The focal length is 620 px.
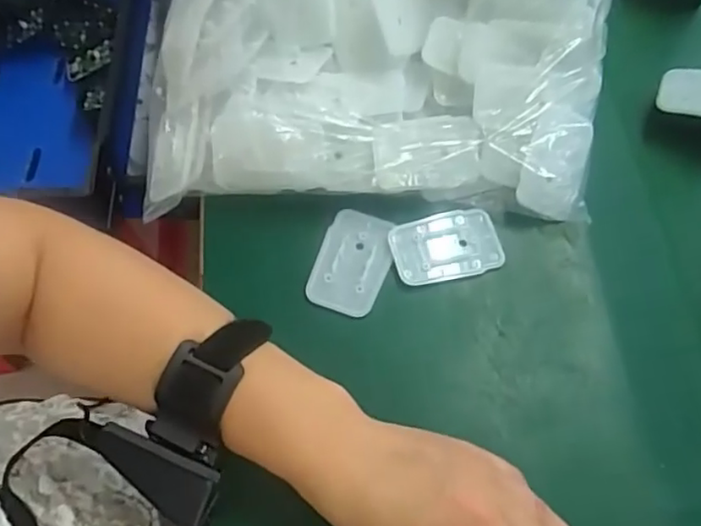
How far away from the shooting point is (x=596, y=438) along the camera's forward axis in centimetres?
34.6

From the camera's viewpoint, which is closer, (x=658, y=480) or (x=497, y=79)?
(x=658, y=480)

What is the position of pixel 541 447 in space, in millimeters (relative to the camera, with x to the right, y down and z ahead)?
(107, 103, 347)

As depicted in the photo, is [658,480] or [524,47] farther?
[524,47]

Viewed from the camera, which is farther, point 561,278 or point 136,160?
point 136,160

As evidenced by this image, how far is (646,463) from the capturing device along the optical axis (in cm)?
33.9

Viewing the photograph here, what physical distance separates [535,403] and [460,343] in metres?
0.054

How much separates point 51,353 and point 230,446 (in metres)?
0.098

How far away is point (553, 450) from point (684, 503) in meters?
0.071

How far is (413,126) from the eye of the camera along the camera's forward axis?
0.388 meters

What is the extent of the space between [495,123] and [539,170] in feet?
0.132

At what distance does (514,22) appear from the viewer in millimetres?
398

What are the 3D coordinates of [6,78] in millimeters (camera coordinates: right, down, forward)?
(-370, -199, 667)

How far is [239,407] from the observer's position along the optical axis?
0.951 feet

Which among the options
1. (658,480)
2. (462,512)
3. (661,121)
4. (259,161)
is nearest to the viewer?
(462,512)

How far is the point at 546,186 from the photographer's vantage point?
38.9 centimetres

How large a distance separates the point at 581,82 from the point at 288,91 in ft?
0.623

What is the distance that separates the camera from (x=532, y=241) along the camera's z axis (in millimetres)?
404

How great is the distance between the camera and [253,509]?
355 mm

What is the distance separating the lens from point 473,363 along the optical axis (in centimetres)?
36.8

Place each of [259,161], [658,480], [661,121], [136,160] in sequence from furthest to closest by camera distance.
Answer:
[136,160], [661,121], [259,161], [658,480]

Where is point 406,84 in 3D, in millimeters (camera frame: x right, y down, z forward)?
(37, -119, 413)

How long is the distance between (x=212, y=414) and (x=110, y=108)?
41.0 centimetres
